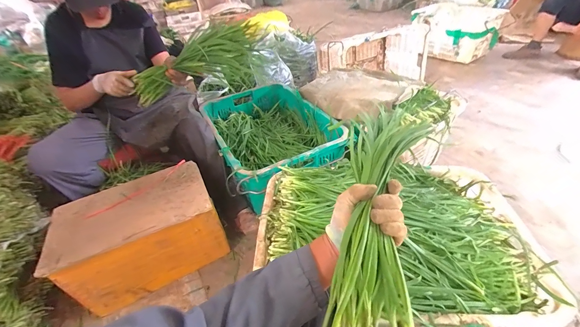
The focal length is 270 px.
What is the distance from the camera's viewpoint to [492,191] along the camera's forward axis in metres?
0.790

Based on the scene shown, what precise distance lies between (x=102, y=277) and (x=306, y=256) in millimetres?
795

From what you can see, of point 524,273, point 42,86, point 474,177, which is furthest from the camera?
point 42,86

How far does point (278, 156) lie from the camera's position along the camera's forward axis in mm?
1202

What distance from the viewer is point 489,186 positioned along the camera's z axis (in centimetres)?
80.0

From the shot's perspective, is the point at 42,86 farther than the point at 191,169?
Yes

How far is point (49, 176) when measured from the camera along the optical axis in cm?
99.5

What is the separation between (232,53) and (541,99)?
2284mm

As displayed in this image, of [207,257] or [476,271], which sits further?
[207,257]

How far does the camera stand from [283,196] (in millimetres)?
791

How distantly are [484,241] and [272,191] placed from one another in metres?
0.586

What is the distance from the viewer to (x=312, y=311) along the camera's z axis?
37.9cm

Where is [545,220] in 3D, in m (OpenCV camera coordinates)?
(1.056, 0.235, 1.107)

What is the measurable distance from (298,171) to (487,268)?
1.810 feet

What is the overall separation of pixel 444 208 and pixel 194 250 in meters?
0.844

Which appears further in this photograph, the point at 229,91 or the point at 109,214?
the point at 229,91

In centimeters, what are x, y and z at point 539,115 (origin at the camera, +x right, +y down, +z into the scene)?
(163.8, -31.2, 175.6)

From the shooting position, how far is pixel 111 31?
40.24 inches

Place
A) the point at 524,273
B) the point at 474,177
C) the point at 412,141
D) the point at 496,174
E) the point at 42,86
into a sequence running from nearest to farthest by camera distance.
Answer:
the point at 412,141
the point at 524,273
the point at 474,177
the point at 496,174
the point at 42,86

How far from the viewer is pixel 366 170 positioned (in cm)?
43.5

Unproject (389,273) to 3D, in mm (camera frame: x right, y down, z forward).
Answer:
(125, 138, 337)

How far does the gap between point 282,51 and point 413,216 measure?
163.4cm

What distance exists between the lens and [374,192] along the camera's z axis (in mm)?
375
